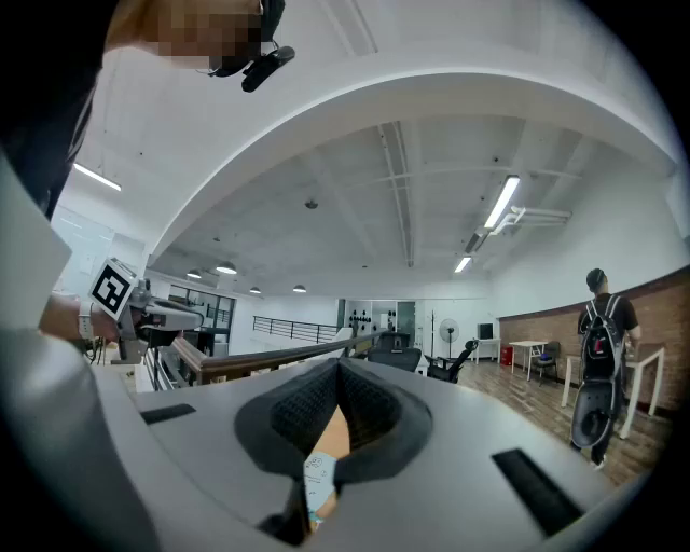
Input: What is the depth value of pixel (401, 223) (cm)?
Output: I'd estimate 327.6 cm.
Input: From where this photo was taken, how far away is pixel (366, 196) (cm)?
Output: It's about 284.6 cm away.
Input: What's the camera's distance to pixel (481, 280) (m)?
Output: Estimated at 4.240 m.
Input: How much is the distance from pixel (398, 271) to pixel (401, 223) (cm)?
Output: That's roughly 270.1 cm.
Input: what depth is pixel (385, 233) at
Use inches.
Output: I'd estimate 155.7 in.
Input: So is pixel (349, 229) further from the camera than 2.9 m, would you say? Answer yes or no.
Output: yes
